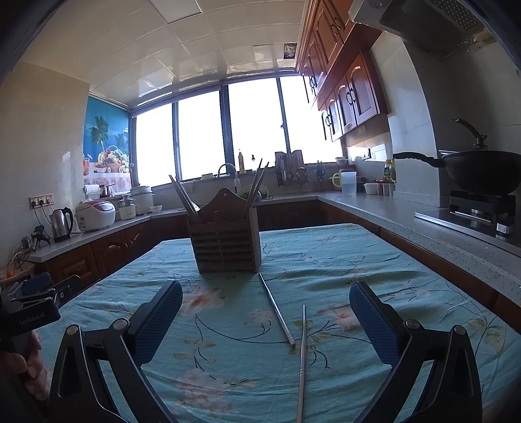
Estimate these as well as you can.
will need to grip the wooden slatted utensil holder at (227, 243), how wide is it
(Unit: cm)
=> Somewhere near 15.6 cm.
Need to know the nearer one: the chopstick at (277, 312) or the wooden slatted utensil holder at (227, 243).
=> That would be the chopstick.
